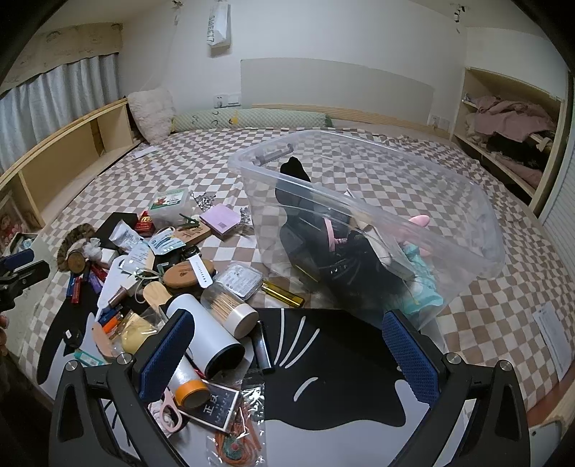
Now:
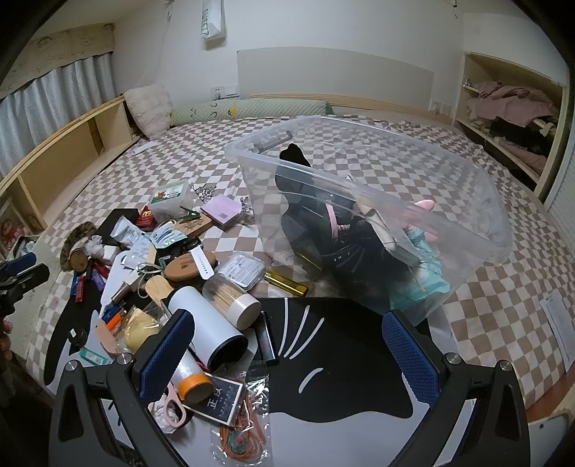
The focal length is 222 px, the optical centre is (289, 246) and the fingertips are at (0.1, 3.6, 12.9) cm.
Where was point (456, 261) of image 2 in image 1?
[450, 275]
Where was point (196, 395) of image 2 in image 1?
[193, 401]
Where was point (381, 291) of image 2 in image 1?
[376, 304]
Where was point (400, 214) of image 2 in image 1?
[396, 230]
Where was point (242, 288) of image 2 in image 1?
[240, 298]
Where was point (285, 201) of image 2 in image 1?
[283, 213]
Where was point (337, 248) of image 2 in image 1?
[334, 260]
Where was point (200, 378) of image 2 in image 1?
[197, 384]
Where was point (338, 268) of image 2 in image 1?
[334, 280]
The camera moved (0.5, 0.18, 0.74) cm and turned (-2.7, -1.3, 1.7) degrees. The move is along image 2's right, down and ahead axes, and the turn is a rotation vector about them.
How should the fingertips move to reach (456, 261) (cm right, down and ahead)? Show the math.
In image 1: (450, 275)
Lens distortion: too large to triangulate
Depth by eye ≈ 17.3 cm
Right of the camera ≈ 16.4 cm
Down from the camera ≈ 1.5 cm
Offset = (right, down, depth) − fingertips = (16.4, 1.5, 17.3) − (0.1, 3.6, 12.9) = (16.3, -2.1, 4.4) cm
Is that point where the fingertips would close? no
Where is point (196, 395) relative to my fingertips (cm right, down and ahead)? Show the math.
In image 1: (193, 401)
Lens distortion: too large to triangulate
Depth by eye ≈ 20.0 cm
Right of the camera ≈ -10.9 cm
Down from the camera ≈ 17.4 cm
Offset = (right, down, depth) − fingertips = (-10.9, 17.4, 20.0) − (0.1, 3.6, 12.9) = (-11.0, 13.8, 7.1) cm
Is that point where the fingertips would close? no
